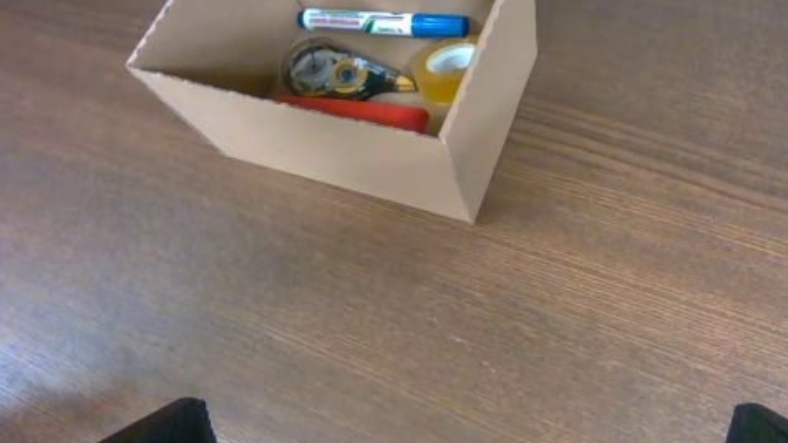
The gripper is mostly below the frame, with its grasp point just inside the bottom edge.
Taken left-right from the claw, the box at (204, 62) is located 16.9 centimeters left.
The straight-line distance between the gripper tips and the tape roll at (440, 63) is 30.5 centimeters.
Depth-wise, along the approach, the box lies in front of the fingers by 27.6 centimeters.
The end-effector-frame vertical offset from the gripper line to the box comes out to 2.7 centimeters up.
